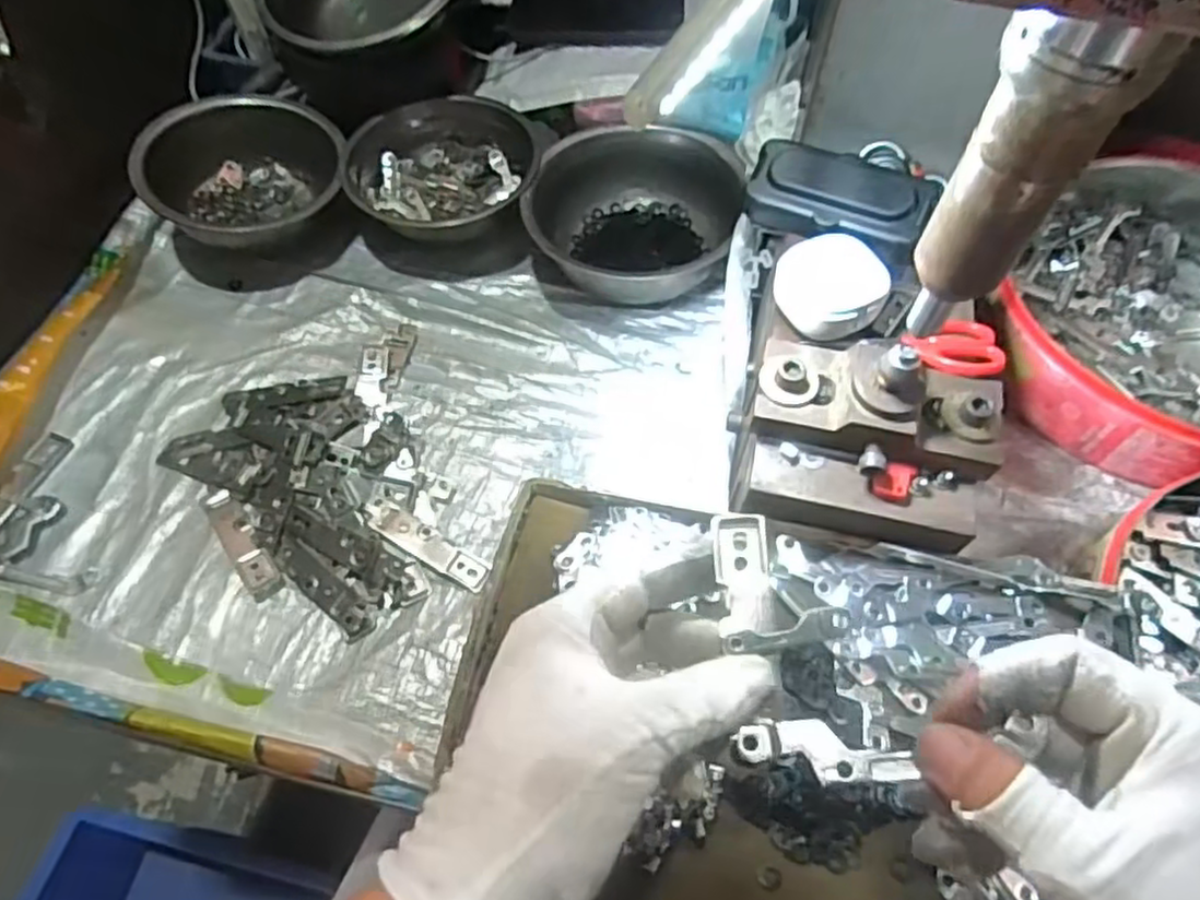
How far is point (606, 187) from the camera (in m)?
0.531
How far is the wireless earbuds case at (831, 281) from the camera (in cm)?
42.2
